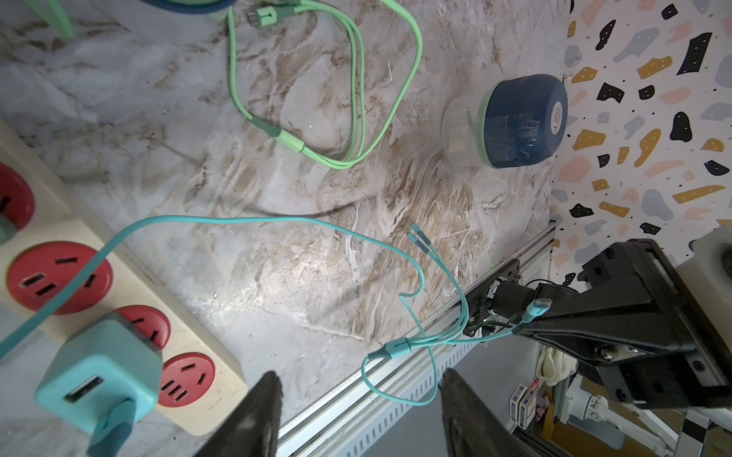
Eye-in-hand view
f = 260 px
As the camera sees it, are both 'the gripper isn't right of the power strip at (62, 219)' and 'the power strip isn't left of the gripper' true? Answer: no
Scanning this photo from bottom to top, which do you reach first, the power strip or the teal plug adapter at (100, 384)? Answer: the teal plug adapter
